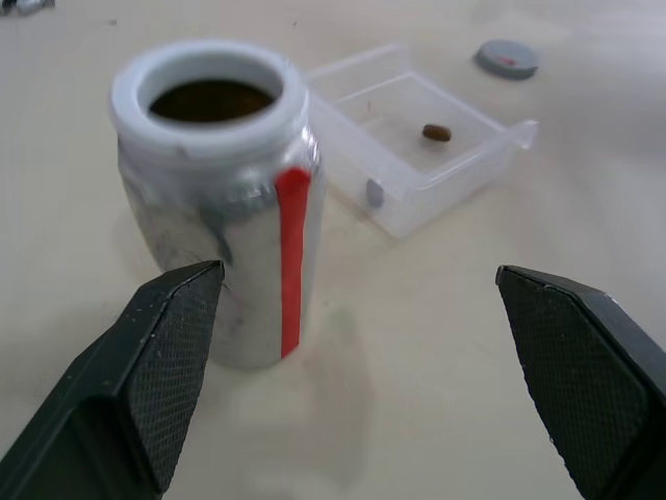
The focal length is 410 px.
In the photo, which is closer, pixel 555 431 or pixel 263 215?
pixel 555 431

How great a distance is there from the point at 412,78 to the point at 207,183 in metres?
0.277

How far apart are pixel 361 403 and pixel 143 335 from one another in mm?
118

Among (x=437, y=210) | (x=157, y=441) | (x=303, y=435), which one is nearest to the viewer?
(x=157, y=441)

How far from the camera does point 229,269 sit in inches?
4.59

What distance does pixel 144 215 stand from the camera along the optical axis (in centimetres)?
11.0

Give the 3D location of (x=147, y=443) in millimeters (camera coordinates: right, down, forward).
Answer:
(-28, 29, 61)

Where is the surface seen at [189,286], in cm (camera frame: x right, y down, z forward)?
(-2.8, 0.7, 8.0)

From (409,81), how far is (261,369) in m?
0.256

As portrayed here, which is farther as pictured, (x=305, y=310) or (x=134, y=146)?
(x=305, y=310)

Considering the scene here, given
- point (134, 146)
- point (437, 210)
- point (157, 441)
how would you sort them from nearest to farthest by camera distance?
point (157, 441), point (134, 146), point (437, 210)

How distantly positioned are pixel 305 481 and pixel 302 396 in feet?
0.103

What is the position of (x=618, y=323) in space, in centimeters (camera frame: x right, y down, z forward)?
(4.8, 1.2, 6.8)

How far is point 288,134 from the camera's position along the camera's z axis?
0.338 ft

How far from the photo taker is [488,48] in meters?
0.362

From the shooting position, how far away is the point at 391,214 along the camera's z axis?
0.746ft

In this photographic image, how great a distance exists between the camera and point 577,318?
2.79 inches

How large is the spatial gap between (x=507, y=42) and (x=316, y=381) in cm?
36.1

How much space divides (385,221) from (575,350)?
15.8 cm

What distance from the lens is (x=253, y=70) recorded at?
113mm

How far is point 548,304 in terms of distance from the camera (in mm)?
79

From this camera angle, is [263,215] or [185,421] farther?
[263,215]

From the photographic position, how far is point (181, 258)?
0.116m
